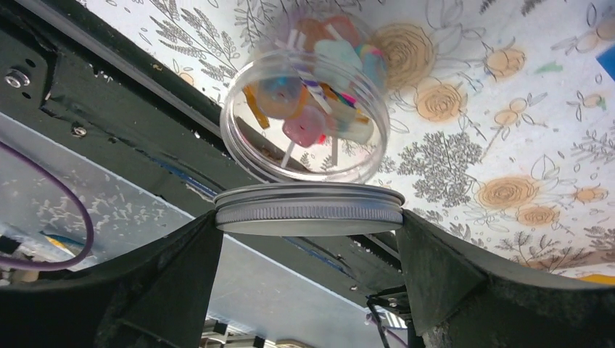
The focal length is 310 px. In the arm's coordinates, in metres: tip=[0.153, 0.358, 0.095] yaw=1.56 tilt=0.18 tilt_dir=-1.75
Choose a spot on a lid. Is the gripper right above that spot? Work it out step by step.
Lid: at (306, 209)
Where the gripper would land: (333, 104)
Error right in the picture ≈ 0.004 m
Error up in the picture ≈ 0.037 m, after correcting for the viewing angle (in raw pixels, the point is below the landing spot)
Picture right, in the arm's axes = (cos(yaw), sin(yaw)) = (cos(1.56), sin(1.56)) = (0.011, 1.000)
Picture up, in the arm's axes = (-sin(yaw), cos(yaw)) = (-1.000, 0.011)
Move = error right * picture right + error up * picture up = 0.004 * (0.011, 1.000) + 0.037 * (-1.000, 0.011) = (-0.037, 0.004) m
New position = tip + move = (0.153, 0.358) + (-0.037, 0.004) = (0.116, 0.362) m
Distance to move = sqrt((-0.037)^2 + 0.004^2) = 0.037 m
Lined up (within 0.02 m)? 0.037 >= 0.02, so no
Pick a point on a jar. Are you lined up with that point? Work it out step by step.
Jar: at (304, 117)
Where the gripper would land: (333, 104)
Error right in the picture ≈ -0.011 m
Error up in the picture ≈ 0.022 m, after correcting for the viewing angle (in raw pixels, the point is below the landing spot)
Picture right, in the arm's axes = (cos(yaw), sin(yaw)) = (cos(1.56), sin(1.56)) = (0.011, 1.000)
Picture up, in the arm's axes = (-sin(yaw), cos(yaw)) = (-1.000, 0.011)
Move = error right * picture right + error up * picture up = -0.011 * (0.011, 1.000) + 0.022 * (-1.000, 0.011) = (-0.022, -0.011) m
New position = tip + move = (0.153, 0.358) + (-0.022, -0.011) = (0.131, 0.347) m
Distance to move = sqrt((-0.022)^2 + (-0.011)^2) = 0.025 m
Lined up (within 0.02 m)? 0.025 >= 0.02, so no
